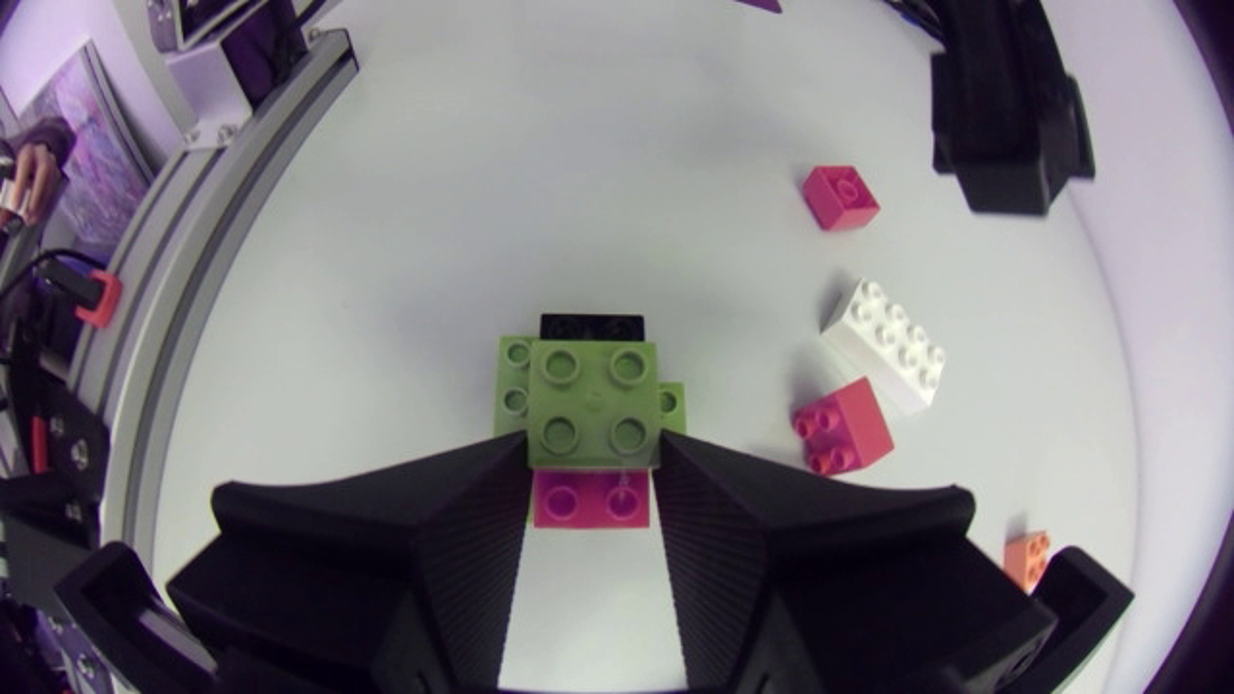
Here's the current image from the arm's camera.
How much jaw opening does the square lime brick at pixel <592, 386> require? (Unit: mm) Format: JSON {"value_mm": 30}
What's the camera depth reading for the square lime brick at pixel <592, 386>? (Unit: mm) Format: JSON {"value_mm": 103}
